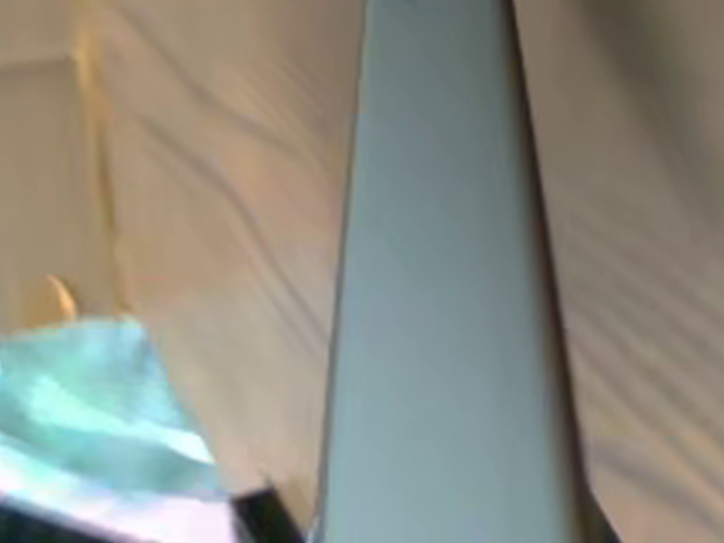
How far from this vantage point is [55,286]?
0.86 meters

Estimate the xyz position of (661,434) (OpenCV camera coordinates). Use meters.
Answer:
(0.062, 0.033, 0.223)

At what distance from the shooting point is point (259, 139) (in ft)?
1.46

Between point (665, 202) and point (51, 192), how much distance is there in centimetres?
68.9

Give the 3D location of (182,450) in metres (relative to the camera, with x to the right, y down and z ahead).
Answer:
(-0.155, 0.156, 0.987)

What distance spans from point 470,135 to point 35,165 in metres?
0.77

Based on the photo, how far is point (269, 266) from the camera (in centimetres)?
46.9

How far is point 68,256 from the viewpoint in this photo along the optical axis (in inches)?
33.68

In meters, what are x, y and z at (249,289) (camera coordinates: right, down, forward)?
(-0.050, 0.008, 0.507)

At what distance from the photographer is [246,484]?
0.60 m

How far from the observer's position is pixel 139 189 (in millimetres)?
720

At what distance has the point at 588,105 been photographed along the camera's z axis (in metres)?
0.22

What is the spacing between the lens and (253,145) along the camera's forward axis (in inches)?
18.00

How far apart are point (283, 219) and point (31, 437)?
562mm

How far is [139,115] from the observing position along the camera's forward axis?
2.196 feet
